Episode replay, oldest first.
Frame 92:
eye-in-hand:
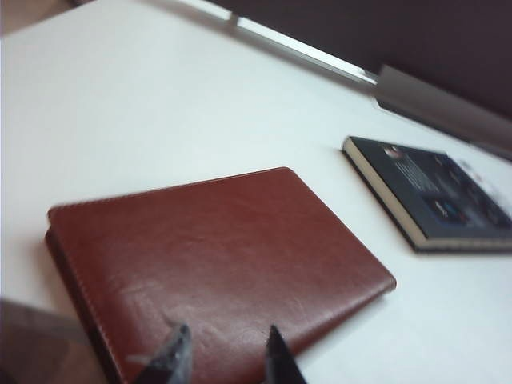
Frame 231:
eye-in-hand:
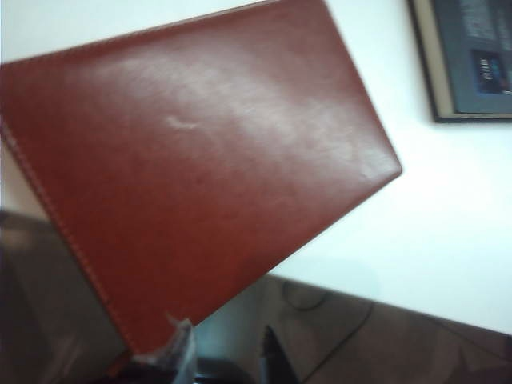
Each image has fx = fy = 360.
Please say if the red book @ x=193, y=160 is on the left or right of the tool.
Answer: left
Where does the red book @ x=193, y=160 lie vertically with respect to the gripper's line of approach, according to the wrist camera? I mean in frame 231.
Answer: 1 millimetre up
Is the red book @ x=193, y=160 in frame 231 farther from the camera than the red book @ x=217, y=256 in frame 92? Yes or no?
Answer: no
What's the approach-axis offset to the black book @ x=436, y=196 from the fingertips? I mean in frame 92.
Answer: 320 millimetres
